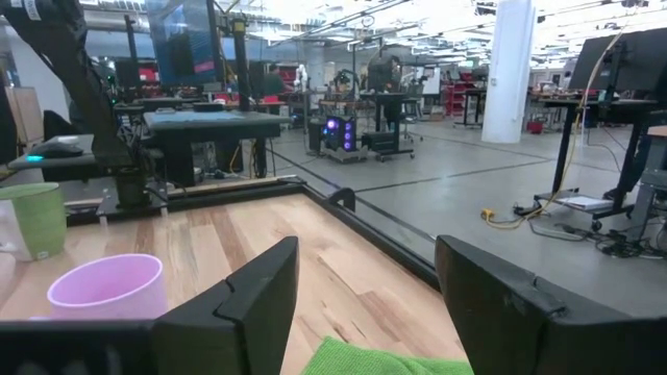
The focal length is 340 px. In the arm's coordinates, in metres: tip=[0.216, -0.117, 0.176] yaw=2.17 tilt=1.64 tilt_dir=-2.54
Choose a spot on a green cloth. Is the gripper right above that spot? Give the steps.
Green cloth: at (339, 358)
Going straight down, the gripper lands: below the picture
Error right in the picture ≈ 0.001 m
Error up in the picture ≈ 0.110 m
Picture right, in the arm's axes = (cos(yaw), sin(yaw)) = (cos(2.17), sin(2.17)) = (-0.564, 0.826)
Picture up, in the arm's axes = (-sin(yaw), cos(yaw)) = (-0.826, -0.564)
Move = error right * picture right + error up * picture up = 0.001 * (-0.564, 0.826) + 0.110 * (-0.826, -0.564) = (-0.091, -0.061) m
Goal = tip + move = (0.216, -0.117) + (-0.091, -0.061) = (0.125, -0.178) m
Distance to move = sqrt((-0.091)^2 + (-0.061)^2) = 0.110 m
Lined up (within 0.02 m)? 0.110 >= 0.02, so no
